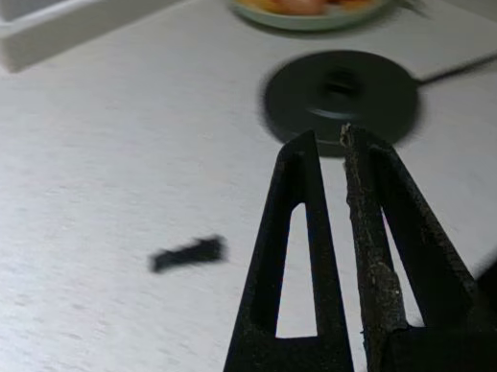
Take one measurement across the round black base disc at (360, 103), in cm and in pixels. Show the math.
Physical span ≈ 12.7 cm
Opposite edges: (264, 103), (417, 103)
Apparent span = 417 - 264 = 153 px
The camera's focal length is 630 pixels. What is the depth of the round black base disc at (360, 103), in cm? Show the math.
Distance = focal length * physical span / apparent span = 630 * 12.7 / 153 = 52.3 cm
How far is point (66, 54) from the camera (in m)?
0.616
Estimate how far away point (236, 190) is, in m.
0.464
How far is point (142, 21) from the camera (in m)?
0.656
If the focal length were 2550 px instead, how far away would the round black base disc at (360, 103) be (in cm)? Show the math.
Distance = focal length * physical span / apparent span = 2550 * 12.7 / 153 = 211.7 cm
